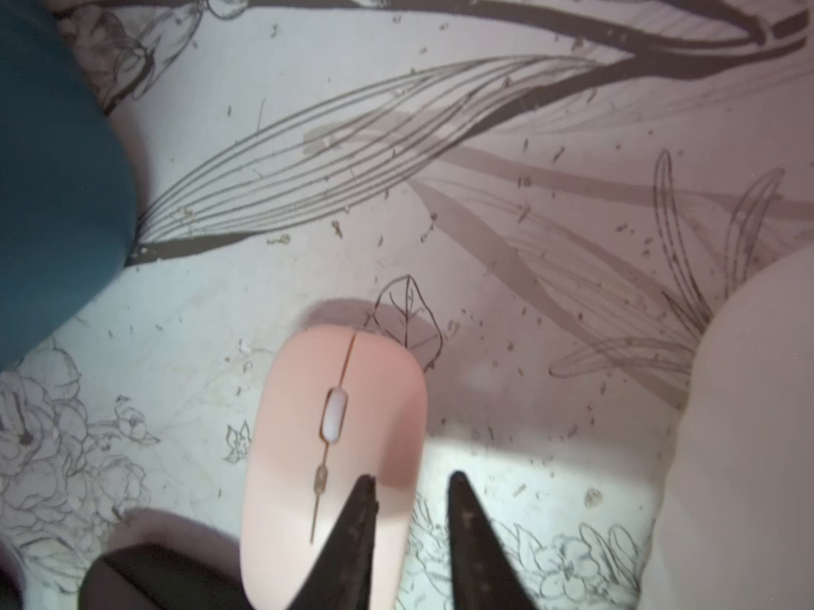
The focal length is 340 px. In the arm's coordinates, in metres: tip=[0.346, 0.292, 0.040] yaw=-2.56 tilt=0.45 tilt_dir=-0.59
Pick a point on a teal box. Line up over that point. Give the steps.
Teal box: pixel (11, 185)
Going straight down, the gripper lands at: (420, 473)
Gap right in the picture ≈ -0.114 m
Gap up in the picture ≈ 0.080 m
Picture right, in the arm's axes = (cos(yaw), sin(yaw)) = (cos(-2.56), sin(-2.56)) = (-0.836, -0.549)
Picture up, in the arm's axes = (-sin(yaw), cos(yaw)) = (0.549, -0.836)
Move = gap right × picture right + gap up × picture up = -0.114 × (-0.836, -0.549) + 0.080 × (0.549, -0.836) = (0.139, -0.004) m
New position = tip + move = (0.346, 0.292) + (0.139, -0.004) = (0.485, 0.288) m
Length of the move = √(0.139² + (-0.004)²) = 0.139 m
Lined up to begin with (within 0.02 m)? 0.139 ≥ 0.02, so no
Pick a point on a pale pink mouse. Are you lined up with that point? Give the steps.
Pale pink mouse: pixel (333, 454)
Going straight down, the gripper lands at: (420, 473)
Gap right in the picture ≈ -0.026 m
Gap up in the picture ≈ 0.005 m
Picture right, in the arm's axes = (cos(yaw), sin(yaw)) = (cos(-2.56), sin(-2.56)) = (-0.836, -0.549)
Picture up, in the arm's axes = (-sin(yaw), cos(yaw)) = (0.549, -0.836)
Move = gap right × picture right + gap up × picture up = -0.026 × (-0.836, -0.549) + 0.005 × (0.549, -0.836) = (0.024, 0.010) m
New position = tip + move = (0.346, 0.292) + (0.024, 0.010) = (0.370, 0.302) m
Length of the move = √(0.024² + 0.010²) = 0.026 m
Lined up (within 0.02 m)? 0.026 ≥ 0.02, so no
